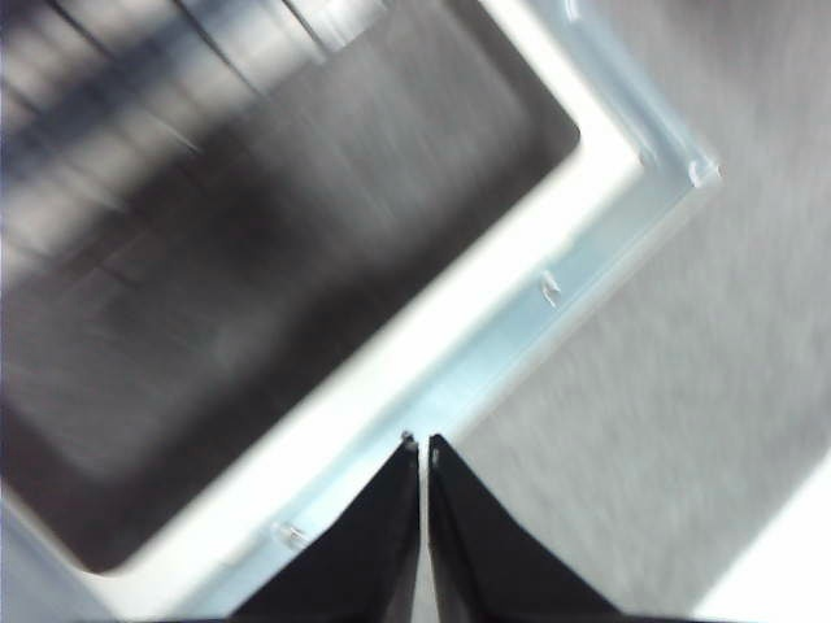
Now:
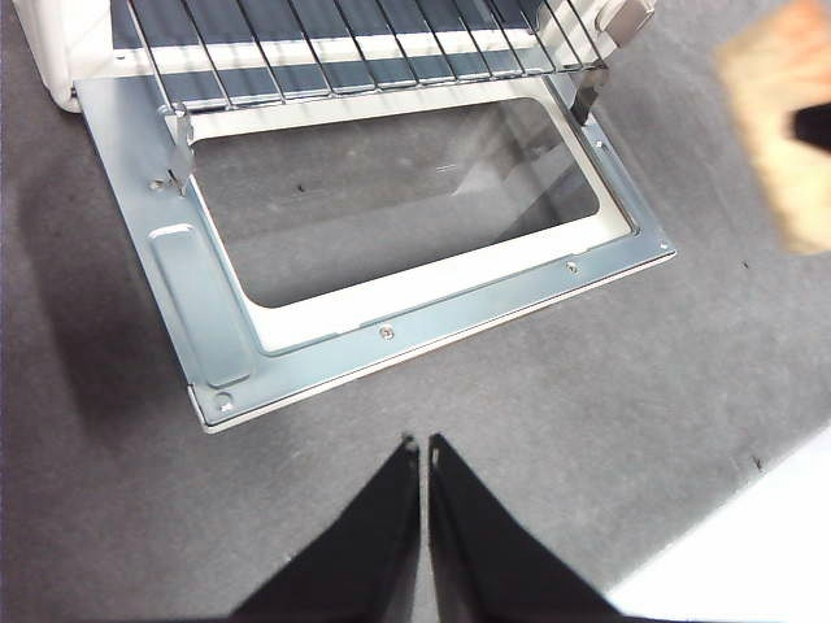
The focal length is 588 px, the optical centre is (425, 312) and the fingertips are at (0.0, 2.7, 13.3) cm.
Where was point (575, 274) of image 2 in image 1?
[557, 299]
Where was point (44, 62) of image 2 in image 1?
out of view
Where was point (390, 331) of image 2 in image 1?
[297, 532]
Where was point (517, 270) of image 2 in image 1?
[464, 339]
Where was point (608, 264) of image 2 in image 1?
[605, 248]
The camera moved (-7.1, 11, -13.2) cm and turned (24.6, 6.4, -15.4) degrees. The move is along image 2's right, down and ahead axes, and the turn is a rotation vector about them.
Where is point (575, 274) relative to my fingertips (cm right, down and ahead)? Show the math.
Same point in image 1: (557, 299)
Lens distortion: small
With the camera's turn undone = (557, 299) rotated by (-24.6, -6.4, 15.4) degrees = (461, 591)
Shift in y = 591 - 274 = 317 px
Pixels from centre = 591 - 312 = 279 px
Depth = (focal length × move down - pixels from centre × move ahead) / shift = (588 × 11 - 279 × (-13.2)) / 317 = (6468 - (-3682.8)) / 317 = 10150.8 / 317 = 32.0 cm
Right of the camera = (x - centre x) × depth / focal length = (575 - 425) × 32.0 / 588 = 8.2 cm
Down from the camera = (y - centre y) × depth / focal length = (274 - 312) × 32.0 / 588 = -2.1 cm
Offset = (right, down, depth) - fingertips = (8.2, -2.1, 32.0) - (0.0, 2.7, 13.3) = (8.2, -4.8, 18.7) cm
Between the fingers? no
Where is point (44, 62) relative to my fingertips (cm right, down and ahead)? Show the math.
Same point in image 1: out of view, so can't triangulate
Depth ≈ 24.4 cm
Right of the camera = (x - centre x) × depth / focal length = (44 - 425) × 24.4 / 588 = -15.8 cm
Down from the camera = (y - centre y) × depth / focal length = (62 - 312) × 24.4 / 588 = -10.4 cm
Offset = (right, down, depth) - fingertips = (-15.8, -10.4, 24.4) - (0.0, 2.7, 13.3) = (-15.8, -13.1, 11.1) cm
Between the fingers? no
